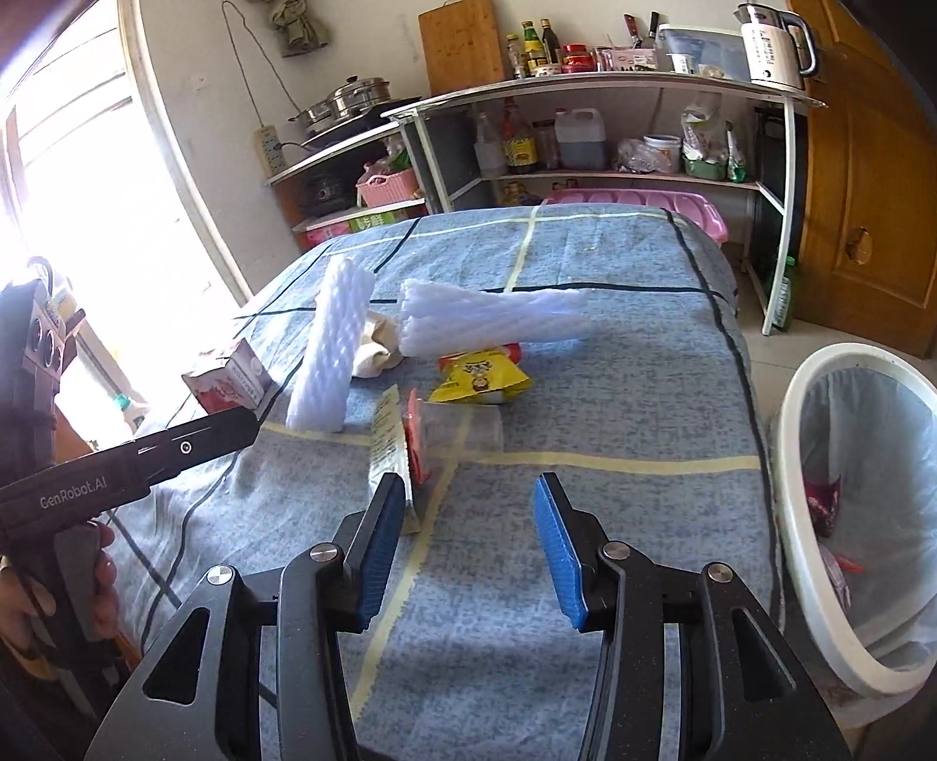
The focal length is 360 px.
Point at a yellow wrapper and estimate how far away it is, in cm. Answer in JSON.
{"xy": [486, 376], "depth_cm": 18.2}
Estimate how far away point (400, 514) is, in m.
0.108
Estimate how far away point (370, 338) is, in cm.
22.0
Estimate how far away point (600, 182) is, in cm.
98.6
